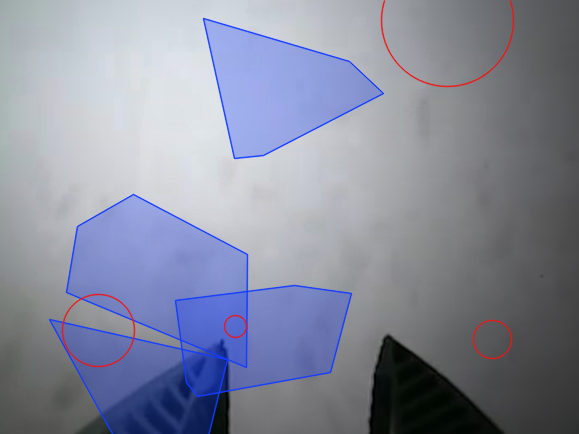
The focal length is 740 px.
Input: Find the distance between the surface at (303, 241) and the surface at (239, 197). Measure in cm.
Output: 2.3
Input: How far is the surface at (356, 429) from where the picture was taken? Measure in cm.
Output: 18.0
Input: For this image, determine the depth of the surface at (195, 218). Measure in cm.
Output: 20.6
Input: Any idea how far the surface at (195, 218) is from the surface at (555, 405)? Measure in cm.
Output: 10.3
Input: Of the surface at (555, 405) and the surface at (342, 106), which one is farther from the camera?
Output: surface at (342, 106)
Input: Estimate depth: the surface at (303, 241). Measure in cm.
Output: 20.1
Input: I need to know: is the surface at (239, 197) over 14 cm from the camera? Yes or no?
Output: Yes
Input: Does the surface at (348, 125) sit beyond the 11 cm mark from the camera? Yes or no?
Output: Yes
